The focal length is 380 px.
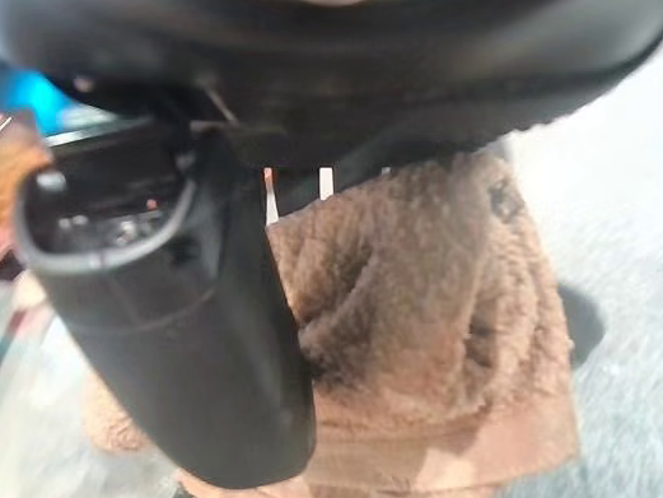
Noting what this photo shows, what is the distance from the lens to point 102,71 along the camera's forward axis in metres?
0.050

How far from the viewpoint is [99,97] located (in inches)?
2.04

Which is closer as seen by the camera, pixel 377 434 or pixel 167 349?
pixel 167 349

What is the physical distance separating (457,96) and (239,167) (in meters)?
0.034

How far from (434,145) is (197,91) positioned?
38 mm

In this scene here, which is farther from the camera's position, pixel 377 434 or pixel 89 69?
pixel 377 434

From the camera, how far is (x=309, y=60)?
0.048 metres

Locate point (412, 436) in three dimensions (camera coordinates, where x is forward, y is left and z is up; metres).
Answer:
(0.090, -0.019, -0.045)

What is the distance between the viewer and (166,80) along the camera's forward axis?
51 millimetres

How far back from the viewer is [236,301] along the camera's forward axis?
6.1cm

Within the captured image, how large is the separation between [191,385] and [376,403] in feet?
0.126

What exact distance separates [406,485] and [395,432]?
20mm

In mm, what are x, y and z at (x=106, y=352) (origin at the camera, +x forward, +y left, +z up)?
(59, 36, -16)

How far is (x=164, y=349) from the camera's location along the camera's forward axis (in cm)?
5.9

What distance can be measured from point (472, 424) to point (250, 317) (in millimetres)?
63

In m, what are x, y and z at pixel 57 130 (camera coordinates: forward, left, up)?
(0.051, 0.036, 0.016)

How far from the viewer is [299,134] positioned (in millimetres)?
62

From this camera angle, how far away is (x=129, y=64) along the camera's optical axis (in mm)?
49

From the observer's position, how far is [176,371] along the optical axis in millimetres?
61
